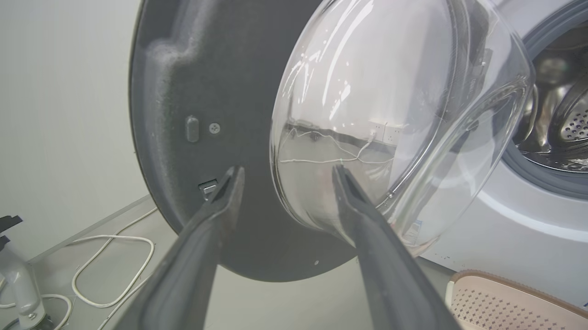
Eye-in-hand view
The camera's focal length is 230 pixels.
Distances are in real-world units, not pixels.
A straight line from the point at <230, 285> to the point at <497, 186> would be 67.2 cm long.
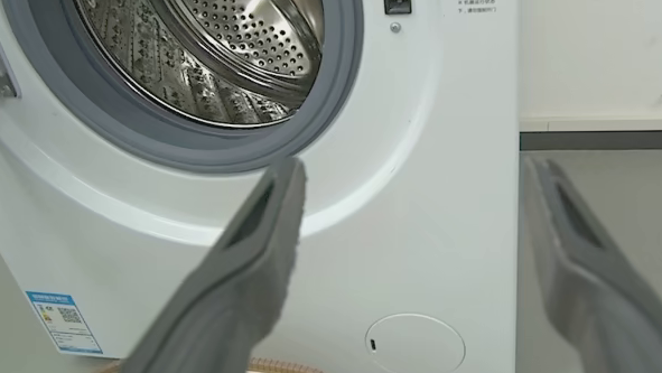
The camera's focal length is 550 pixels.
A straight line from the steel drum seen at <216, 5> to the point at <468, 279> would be 55.6 cm long.
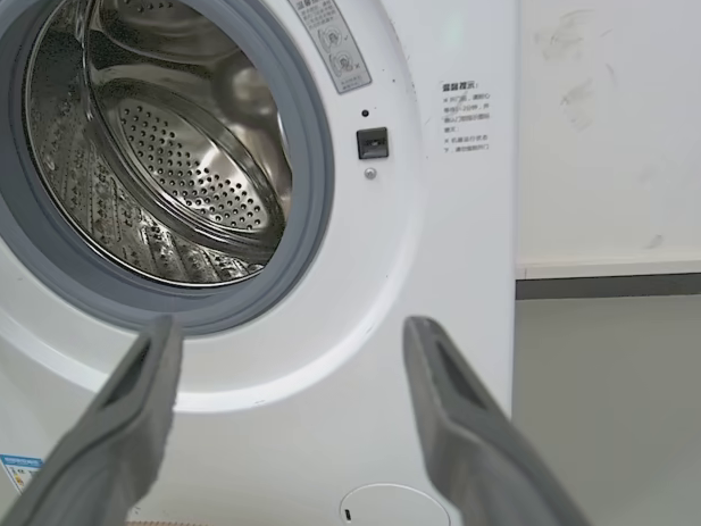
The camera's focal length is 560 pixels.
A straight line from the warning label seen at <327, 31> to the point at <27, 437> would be 56.8 cm long.
